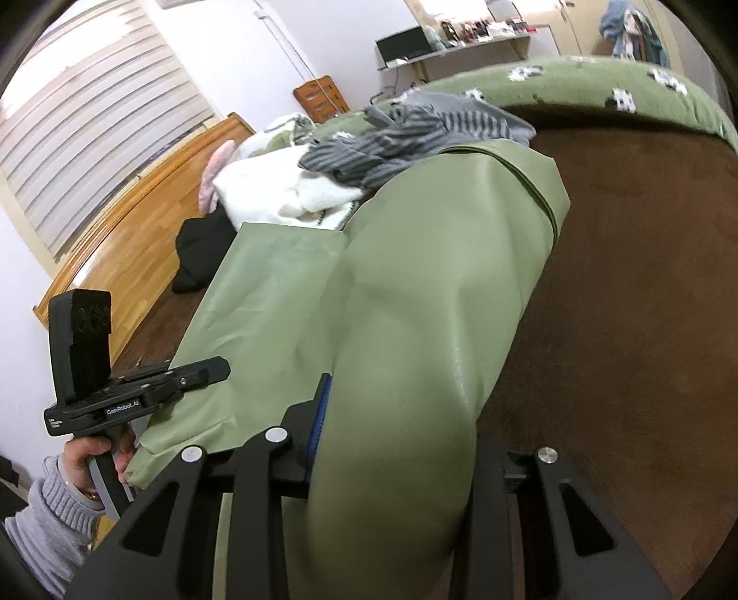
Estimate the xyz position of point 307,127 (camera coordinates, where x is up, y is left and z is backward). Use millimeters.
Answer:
(645, 218, -858)

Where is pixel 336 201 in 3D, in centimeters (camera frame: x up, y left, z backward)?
(23.0, 6.9, -58.7)

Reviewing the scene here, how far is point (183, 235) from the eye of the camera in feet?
2.654

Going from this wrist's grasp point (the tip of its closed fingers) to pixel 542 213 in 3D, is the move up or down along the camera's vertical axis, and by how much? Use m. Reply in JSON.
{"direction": "up", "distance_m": 0.090}

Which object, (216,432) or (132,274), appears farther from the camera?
(132,274)

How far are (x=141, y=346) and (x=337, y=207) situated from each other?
781mm

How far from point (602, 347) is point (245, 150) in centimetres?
108.6

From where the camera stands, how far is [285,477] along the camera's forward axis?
65 mm

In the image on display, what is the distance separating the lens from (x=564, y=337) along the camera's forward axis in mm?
207

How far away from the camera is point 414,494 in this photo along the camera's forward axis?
6.1 centimetres

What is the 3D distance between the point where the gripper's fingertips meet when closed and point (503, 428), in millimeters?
134

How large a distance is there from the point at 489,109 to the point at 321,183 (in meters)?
0.409

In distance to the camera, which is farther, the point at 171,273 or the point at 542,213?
the point at 171,273

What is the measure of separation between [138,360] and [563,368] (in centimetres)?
100.3

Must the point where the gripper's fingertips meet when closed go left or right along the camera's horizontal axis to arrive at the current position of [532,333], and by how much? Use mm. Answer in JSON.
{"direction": "right", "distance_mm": 149}

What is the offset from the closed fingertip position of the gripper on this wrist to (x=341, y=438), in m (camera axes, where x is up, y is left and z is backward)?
(0.000, 0.009, 0.056)

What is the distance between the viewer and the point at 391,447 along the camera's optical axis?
0.068m

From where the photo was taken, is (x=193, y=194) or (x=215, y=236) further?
(x=193, y=194)

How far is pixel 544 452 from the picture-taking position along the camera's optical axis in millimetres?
66

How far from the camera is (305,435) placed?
8.0 centimetres

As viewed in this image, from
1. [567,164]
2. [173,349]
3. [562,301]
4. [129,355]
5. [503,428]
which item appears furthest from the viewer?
[129,355]

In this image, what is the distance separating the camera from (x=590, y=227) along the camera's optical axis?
0.260 metres

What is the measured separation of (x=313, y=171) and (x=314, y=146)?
0.062 m

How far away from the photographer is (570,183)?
1.059 ft

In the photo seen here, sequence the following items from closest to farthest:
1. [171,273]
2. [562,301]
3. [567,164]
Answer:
[562,301], [567,164], [171,273]

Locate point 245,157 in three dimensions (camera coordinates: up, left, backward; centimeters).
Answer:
(51.9, 42.8, -82.3)

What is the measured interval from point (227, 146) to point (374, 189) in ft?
2.721
